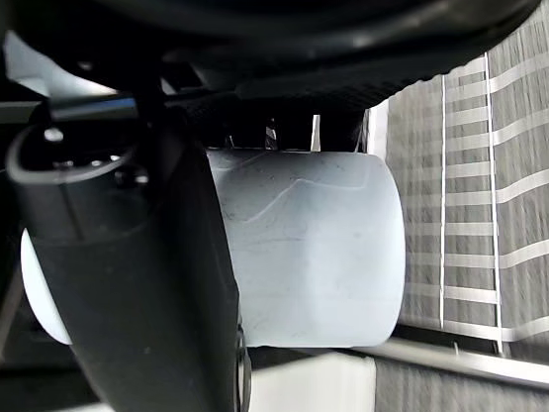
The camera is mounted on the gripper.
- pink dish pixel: No pink dish in view.
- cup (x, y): <318, 254>
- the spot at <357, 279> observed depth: 3.5 inches.
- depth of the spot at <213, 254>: 2.4 inches.
